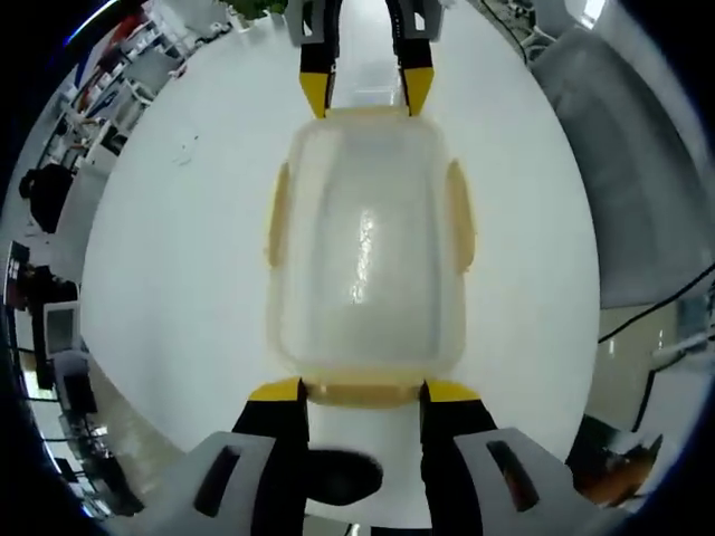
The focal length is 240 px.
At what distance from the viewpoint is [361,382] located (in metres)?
0.106

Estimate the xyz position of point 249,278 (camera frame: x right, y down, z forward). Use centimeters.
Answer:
(-11.4, 1.0, 21.9)

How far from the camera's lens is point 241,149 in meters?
0.260

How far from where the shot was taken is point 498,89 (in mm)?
228

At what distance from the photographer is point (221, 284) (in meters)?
0.224

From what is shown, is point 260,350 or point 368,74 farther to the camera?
point 368,74

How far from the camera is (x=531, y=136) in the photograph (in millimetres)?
208

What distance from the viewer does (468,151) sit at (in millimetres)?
214

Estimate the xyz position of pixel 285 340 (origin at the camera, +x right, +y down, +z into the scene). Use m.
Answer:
(-0.071, 0.065, 0.202)

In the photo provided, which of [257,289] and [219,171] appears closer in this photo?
[257,289]

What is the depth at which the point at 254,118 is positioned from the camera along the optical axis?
0.271 meters

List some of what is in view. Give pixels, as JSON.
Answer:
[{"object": "container", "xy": [363, 240]}]

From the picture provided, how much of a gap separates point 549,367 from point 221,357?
33.3 centimetres

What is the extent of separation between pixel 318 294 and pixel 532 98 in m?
0.409

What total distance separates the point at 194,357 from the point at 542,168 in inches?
18.20

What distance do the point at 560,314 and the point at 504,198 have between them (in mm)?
129

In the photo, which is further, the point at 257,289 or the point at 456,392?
the point at 257,289

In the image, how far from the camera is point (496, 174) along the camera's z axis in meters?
0.205
